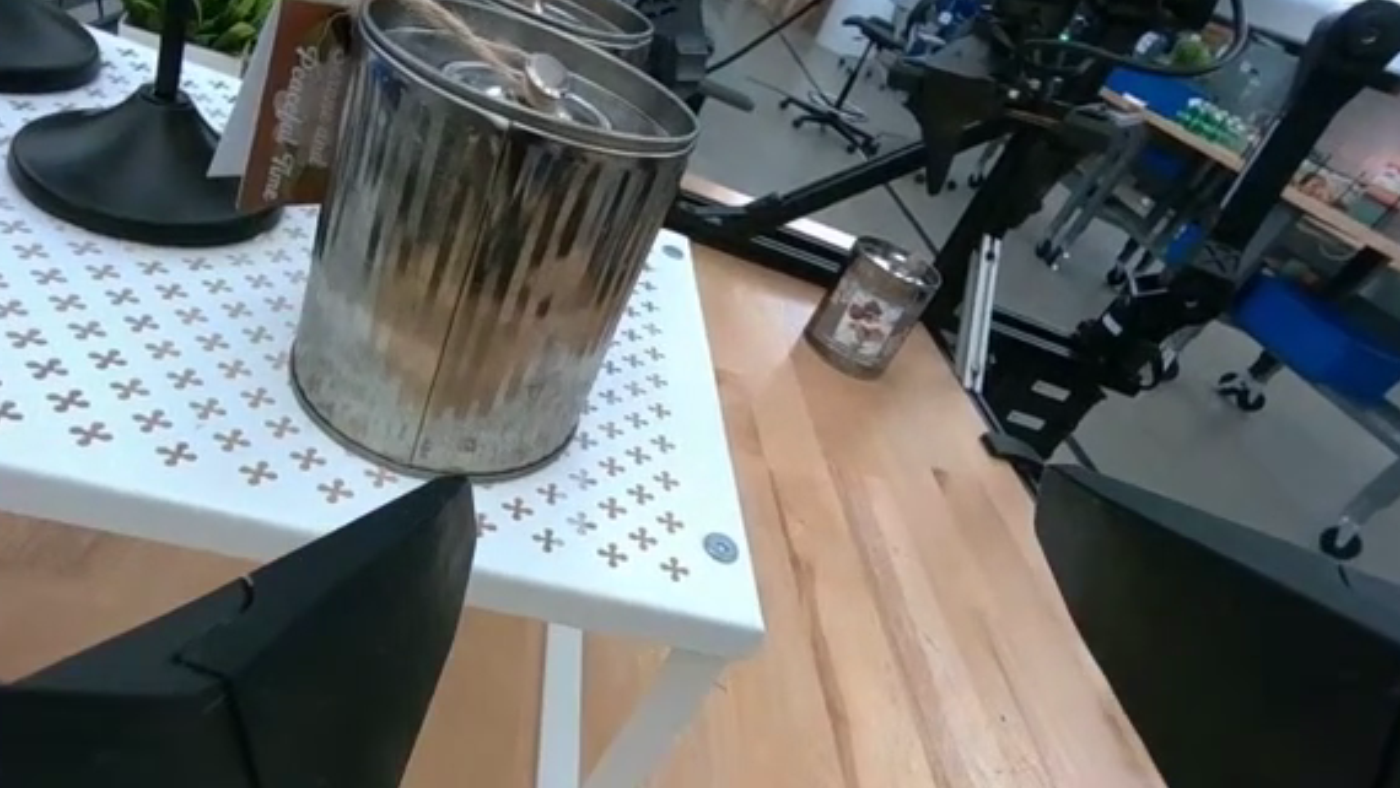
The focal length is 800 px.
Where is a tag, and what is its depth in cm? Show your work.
Pixel: (273, 153)
Endpoints: (257, 210), (326, 2)
Apparent span = √((326 - 257)² + (210 - 2)²) = 219 px
True span ≈ 5.0 cm
Depth = focal length · true span / apparent span = 800 · 5.0 / 219 = 18.3 cm
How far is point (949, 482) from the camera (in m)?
0.570
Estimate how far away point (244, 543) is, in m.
0.161
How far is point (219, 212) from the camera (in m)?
0.226
